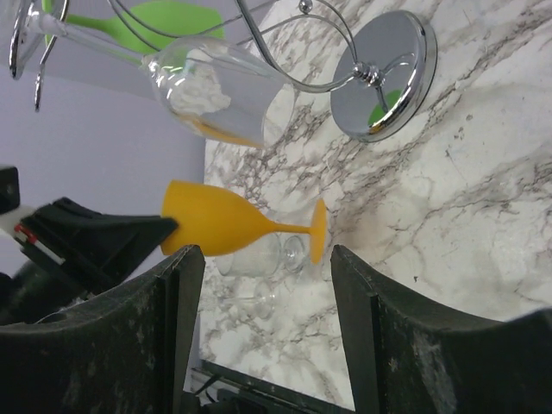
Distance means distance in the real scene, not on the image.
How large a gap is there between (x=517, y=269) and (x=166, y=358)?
263 mm

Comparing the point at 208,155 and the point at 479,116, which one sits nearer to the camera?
the point at 479,116

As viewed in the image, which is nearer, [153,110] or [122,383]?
[122,383]

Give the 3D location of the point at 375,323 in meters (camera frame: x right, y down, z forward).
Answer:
(0.023, 0.027, 0.081)

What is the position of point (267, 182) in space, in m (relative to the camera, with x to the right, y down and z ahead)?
(-0.020, -0.049, 0.618)

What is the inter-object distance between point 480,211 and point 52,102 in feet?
3.224

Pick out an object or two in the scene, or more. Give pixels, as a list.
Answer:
- clear wine glass [221, 91]

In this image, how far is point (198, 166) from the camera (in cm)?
101.4

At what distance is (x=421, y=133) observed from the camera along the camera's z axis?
1.124 ft

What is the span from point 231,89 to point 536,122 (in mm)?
230

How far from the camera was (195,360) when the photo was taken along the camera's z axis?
2.807 ft

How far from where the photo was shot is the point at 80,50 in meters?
0.808

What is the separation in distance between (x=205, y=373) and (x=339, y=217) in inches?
21.85

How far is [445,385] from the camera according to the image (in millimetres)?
54

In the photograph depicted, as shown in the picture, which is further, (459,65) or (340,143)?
(340,143)

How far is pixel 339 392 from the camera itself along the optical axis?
40.1 cm

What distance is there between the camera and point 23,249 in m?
0.290

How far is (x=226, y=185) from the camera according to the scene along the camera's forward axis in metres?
0.796
